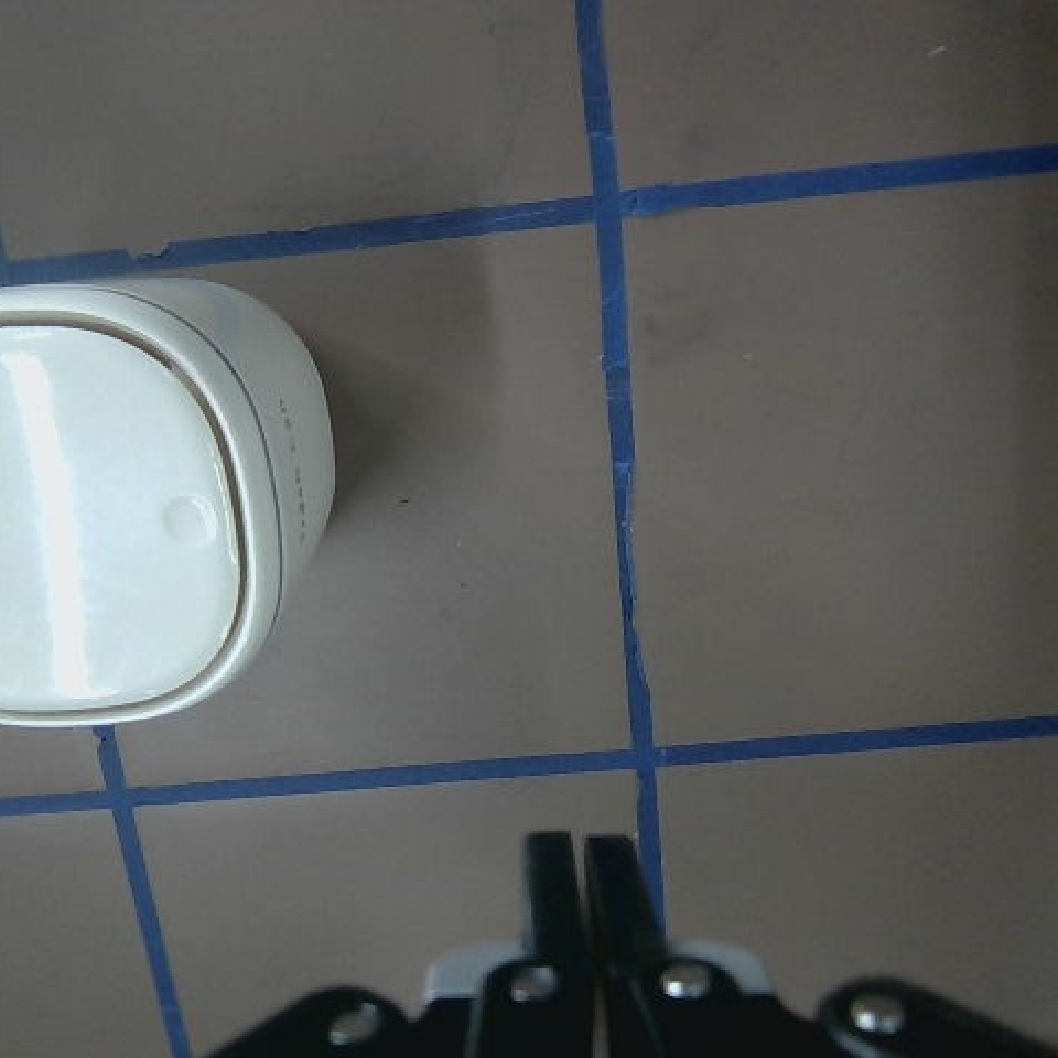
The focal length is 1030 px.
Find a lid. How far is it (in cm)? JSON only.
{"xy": [34, 472], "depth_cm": 28.2}
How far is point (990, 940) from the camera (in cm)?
47.7
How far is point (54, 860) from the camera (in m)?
0.48
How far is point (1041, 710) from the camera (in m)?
0.44
